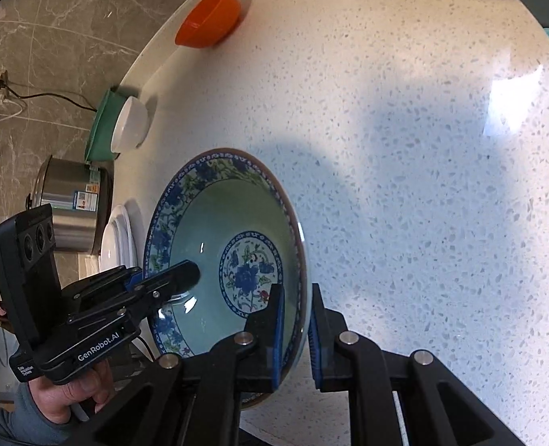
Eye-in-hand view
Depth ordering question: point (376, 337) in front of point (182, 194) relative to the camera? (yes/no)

yes

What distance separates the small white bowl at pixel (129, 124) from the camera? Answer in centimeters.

about 34.7 cm

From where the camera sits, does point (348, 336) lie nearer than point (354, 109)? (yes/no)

yes

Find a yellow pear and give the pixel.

not in frame

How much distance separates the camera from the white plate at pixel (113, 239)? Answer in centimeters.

about 34.7 cm

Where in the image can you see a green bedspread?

not found

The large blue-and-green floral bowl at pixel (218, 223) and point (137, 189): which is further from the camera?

point (137, 189)

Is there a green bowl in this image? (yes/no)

yes

